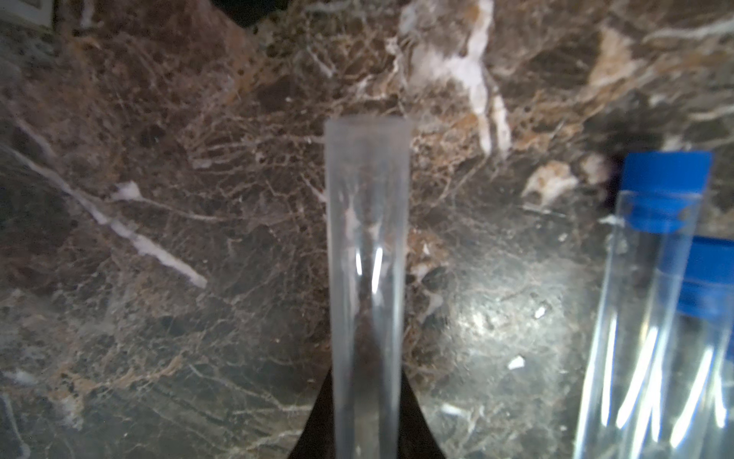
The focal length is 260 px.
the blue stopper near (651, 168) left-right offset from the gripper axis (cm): right by 8
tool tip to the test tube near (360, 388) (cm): 2
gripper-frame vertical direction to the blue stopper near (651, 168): up
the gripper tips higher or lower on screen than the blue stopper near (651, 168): lower
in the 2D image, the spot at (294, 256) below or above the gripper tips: above
